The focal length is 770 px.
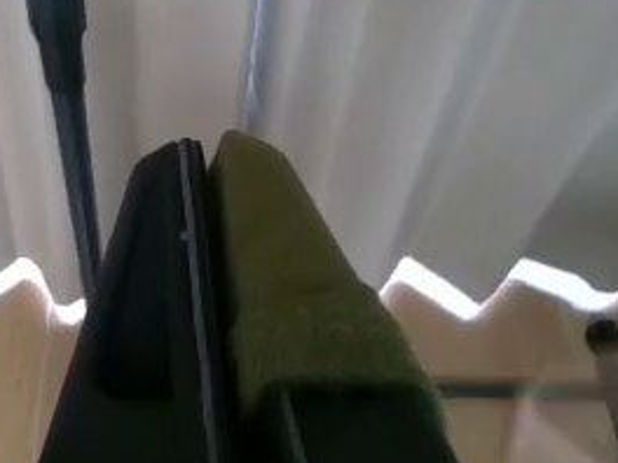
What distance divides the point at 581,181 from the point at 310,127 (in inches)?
14.68

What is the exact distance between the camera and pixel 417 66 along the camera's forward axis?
82.0cm

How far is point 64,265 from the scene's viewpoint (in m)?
1.078

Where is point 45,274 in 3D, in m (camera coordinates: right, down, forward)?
(-0.395, 0.065, 1.115)

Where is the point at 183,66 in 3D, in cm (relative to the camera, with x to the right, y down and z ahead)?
(-13.2, -17.3, 79.0)

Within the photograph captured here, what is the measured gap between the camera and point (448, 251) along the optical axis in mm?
1176

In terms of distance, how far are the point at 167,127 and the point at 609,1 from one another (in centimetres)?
46.2

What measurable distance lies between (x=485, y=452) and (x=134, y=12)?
794 mm

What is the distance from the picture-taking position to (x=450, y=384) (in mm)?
1217

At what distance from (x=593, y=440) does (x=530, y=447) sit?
0.095m

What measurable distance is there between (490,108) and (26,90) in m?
0.519

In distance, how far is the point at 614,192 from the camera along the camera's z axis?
43.00 inches

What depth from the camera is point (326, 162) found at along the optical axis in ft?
3.221

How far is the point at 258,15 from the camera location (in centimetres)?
72.4

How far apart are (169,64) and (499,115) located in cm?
38.5

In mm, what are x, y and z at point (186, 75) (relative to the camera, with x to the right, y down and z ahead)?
(-131, -165, 802)

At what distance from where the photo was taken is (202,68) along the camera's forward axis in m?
0.783

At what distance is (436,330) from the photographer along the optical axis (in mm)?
1267

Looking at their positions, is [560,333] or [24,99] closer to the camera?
[24,99]
